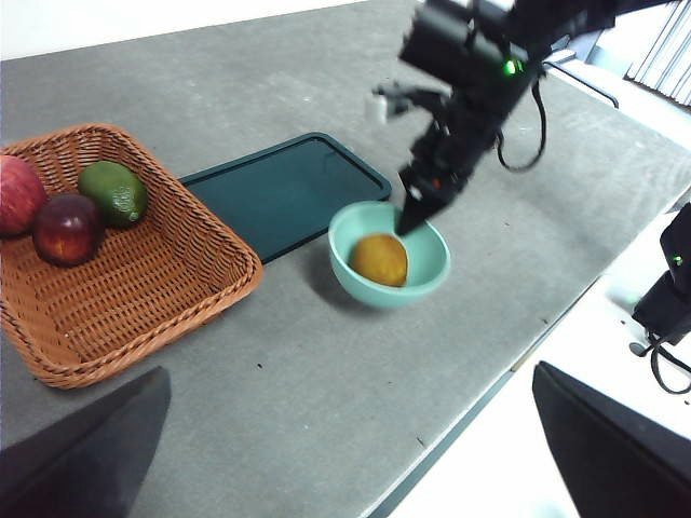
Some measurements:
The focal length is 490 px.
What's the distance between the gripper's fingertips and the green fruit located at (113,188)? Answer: Distance from the claw tips to the green fruit located at (113,188) is estimated at 17.4 in.
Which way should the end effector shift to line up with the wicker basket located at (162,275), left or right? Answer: From the hand's current position, the wicker basket located at (162,275) is to the left.
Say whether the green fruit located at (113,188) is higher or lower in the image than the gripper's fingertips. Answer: The green fruit located at (113,188) is higher in the image.
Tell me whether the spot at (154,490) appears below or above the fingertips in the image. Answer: The spot at (154,490) appears below the fingertips in the image.
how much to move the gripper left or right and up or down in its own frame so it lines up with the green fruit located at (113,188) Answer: To line the gripper up with the green fruit located at (113,188) in its own frame, it should move 9.3 in left and 1.3 in down.
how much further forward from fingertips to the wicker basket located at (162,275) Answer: The along-axis distance from the fingertips to the wicker basket located at (162,275) works out to 13.6 in.
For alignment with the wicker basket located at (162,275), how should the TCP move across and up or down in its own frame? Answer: In gripper coordinates, pointing the fingers straight at the wicker basket located at (162,275) calls for a shift of 7.5 in left and 4.5 in down.
